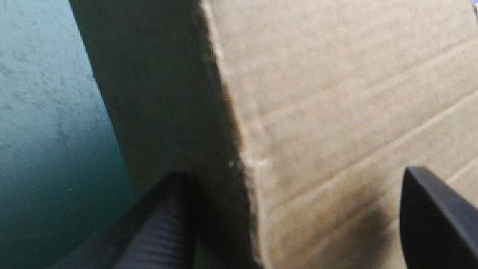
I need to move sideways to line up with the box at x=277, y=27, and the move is 0.2in to the left.
